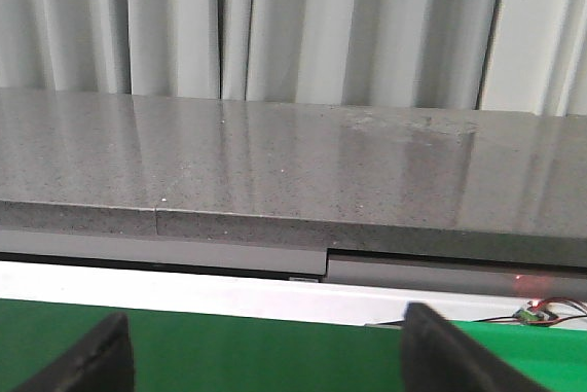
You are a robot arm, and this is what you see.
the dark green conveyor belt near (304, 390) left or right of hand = right
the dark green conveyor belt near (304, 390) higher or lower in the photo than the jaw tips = lower
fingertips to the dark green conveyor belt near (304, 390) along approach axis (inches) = 8.8
